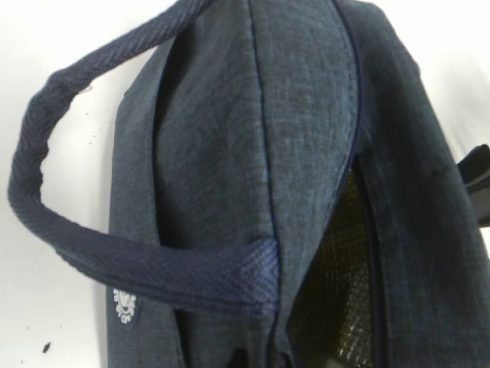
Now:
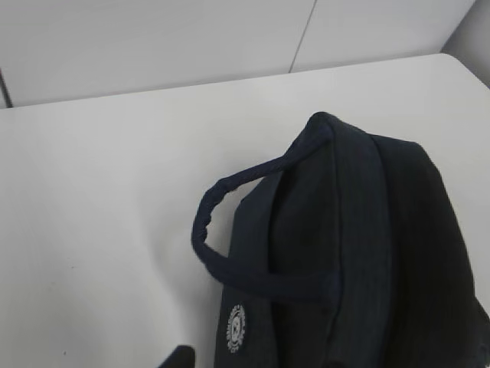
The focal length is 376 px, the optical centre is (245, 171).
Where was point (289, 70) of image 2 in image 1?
out of view
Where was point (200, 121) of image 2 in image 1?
out of view
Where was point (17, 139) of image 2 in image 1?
out of view
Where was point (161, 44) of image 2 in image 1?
out of view
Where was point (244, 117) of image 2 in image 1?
out of view
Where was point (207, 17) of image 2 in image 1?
out of view
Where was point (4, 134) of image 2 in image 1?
out of view
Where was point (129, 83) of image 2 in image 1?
out of view
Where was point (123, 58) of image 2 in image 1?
out of view
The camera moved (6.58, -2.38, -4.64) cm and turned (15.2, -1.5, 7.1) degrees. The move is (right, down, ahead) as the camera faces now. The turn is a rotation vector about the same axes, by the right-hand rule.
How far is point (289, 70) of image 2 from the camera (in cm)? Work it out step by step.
Same point in image 1: out of view, so can't triangulate
Estimated depth ≈ 65.7 cm
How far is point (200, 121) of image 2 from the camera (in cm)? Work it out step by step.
Same point in image 1: out of view, so can't triangulate
Estimated depth ≈ 54.8 cm
